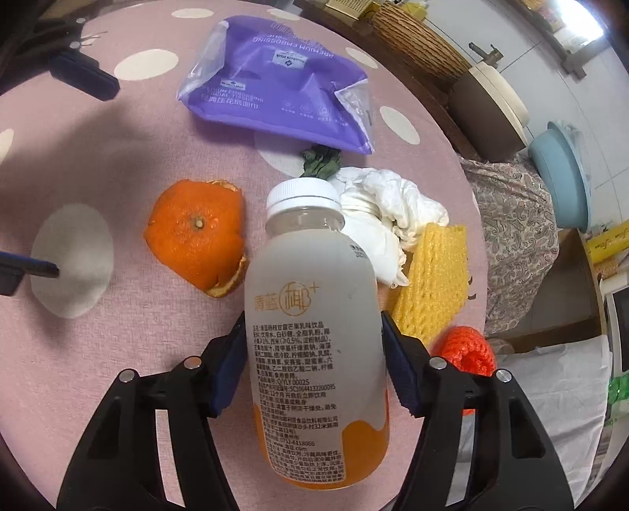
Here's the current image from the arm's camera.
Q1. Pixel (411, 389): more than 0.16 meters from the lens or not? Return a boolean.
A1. False

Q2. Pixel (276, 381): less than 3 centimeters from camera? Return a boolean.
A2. False

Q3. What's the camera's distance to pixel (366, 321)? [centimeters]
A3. 8.9

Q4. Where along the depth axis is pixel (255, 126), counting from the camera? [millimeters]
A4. 139

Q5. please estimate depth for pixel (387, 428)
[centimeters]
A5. 8.3

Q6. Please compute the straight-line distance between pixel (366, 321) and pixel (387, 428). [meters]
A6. 0.052

